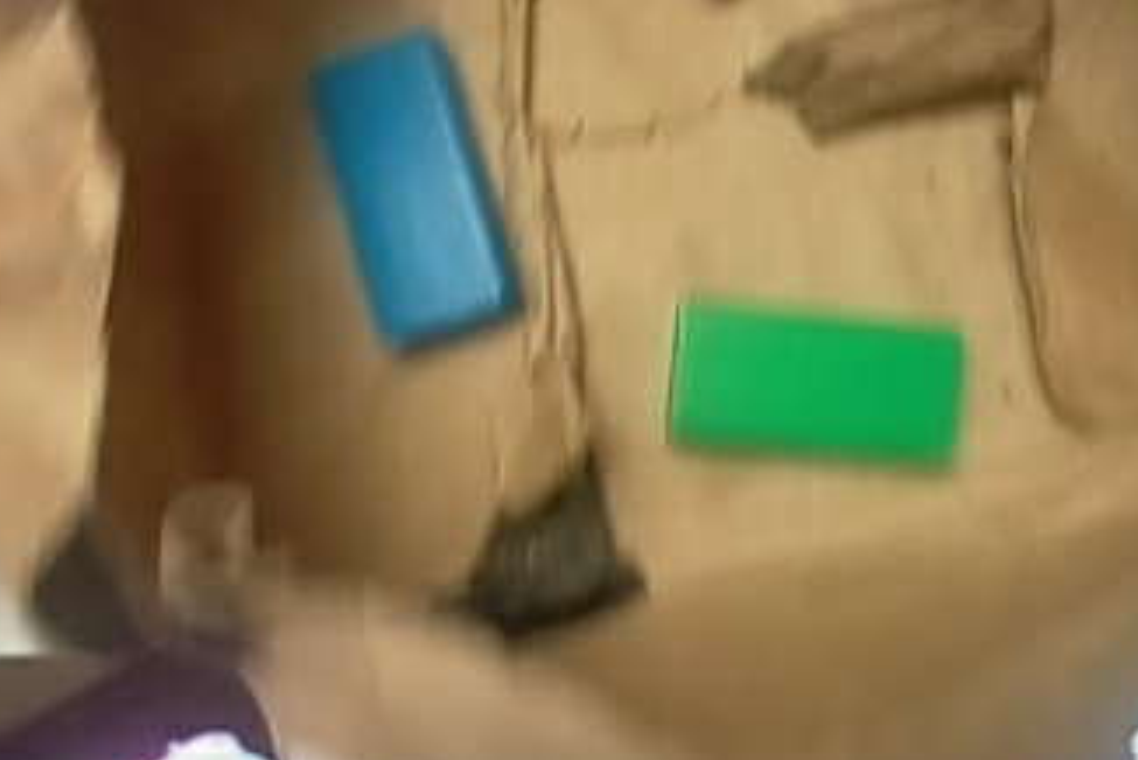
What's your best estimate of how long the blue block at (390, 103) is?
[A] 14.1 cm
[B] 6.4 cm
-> B
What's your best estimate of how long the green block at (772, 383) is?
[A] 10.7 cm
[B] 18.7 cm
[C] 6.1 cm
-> C
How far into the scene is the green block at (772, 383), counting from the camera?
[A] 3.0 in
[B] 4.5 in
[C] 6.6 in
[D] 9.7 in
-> D
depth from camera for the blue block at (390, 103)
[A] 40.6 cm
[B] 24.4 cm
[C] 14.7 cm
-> B
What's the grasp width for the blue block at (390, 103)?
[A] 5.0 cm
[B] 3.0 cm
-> B
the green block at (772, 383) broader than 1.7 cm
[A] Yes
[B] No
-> A
